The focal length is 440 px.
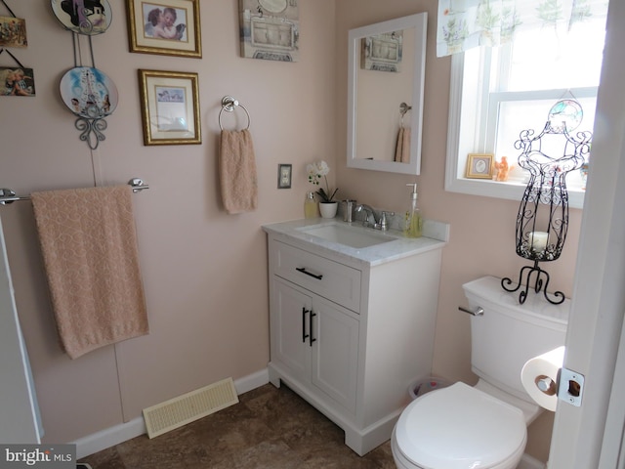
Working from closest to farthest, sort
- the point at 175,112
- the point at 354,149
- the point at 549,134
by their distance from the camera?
the point at 549,134 < the point at 175,112 < the point at 354,149

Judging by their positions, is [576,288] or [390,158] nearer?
[576,288]

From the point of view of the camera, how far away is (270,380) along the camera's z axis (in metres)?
2.56

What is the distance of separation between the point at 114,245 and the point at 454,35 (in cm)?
165

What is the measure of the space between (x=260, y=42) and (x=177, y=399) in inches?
71.7

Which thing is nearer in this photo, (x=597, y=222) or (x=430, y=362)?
(x=597, y=222)

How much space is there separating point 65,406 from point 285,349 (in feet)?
3.47

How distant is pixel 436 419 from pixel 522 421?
299 mm

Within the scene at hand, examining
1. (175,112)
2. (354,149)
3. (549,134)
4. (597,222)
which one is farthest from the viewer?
(354,149)

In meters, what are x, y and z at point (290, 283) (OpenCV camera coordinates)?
(-0.11, 0.25, 2.29)

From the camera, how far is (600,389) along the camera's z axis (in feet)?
2.15

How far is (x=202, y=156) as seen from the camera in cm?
212

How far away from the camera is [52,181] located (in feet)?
5.77

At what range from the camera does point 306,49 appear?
236cm

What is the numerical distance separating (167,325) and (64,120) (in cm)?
102

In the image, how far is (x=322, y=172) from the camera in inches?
96.8

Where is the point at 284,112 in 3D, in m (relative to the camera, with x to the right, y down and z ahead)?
(-0.15, -0.64, 2.35)

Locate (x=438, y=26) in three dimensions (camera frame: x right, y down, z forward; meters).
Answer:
(0.53, -0.87, 1.86)

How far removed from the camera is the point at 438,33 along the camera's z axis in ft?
6.11

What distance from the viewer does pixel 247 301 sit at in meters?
2.42

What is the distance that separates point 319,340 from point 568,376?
1528 millimetres

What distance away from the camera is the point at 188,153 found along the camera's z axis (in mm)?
2076

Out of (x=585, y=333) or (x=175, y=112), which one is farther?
(x=175, y=112)
